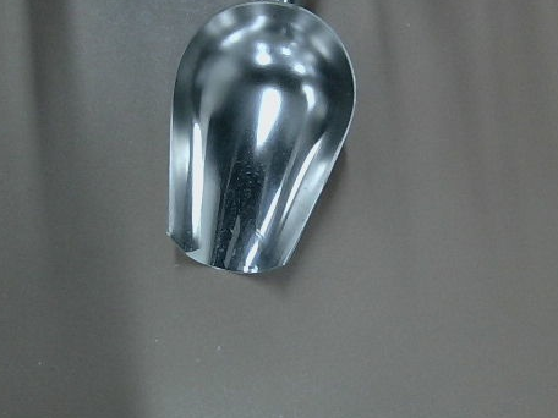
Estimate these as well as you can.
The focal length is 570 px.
Query: Distance of point 348,389 from the lens?
Result: 33.6 centimeters.
Query: Depth estimate for point 383,149, please.
Result: 35.0 centimeters.
Query: Given 60 centimeters, is point 45,262 nearer the camera than that? Reply YES or NO.
Result: YES.
Query: Looking at this photo, what's the depth of point 145,83?
Result: 33.6 centimeters.
Query: Estimate the camera's range to point 129,205.
Result: 33.0 centimeters.
Query: Find the distance between point 37,40 and the camera.
Result: 33.1 centimeters.
Query: What's the z-distance of point 219,7 from the camera?
Result: 34.5 centimeters.
